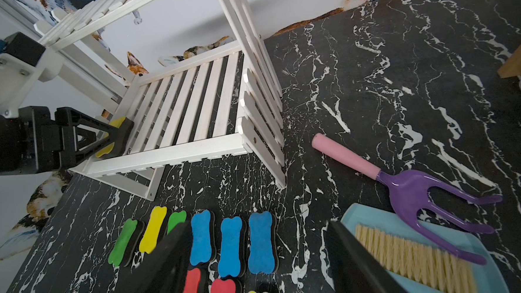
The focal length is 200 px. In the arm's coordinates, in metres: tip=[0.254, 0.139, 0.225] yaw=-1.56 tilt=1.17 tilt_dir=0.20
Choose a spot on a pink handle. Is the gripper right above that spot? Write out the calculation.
Pink handle: pixel (347, 157)
Where the gripper would land: (330, 267)
Error right in the image ≈ 0.052 m
Error up in the image ≈ 0.124 m
Image right, in the arm's axes = (cos(yaw), sin(yaw)) = (cos(-1.56), sin(-1.56)) = (0.011, -1.000)
Image up, in the arm's axes = (-sin(yaw), cos(yaw)) = (1.000, 0.011)
Move = error right * image right + error up * image up = 0.052 * (0.011, -1.000) + 0.124 * (1.000, 0.011) = (0.125, -0.051) m
New position = tip + move = (0.254, 0.139) + (0.125, -0.051) = (0.379, 0.088) m
Distance to move = sqrt(0.125^2 + (-0.051)^2) = 0.135 m
Lined up (within 0.02 m)? 0.135 >= 0.02, so no
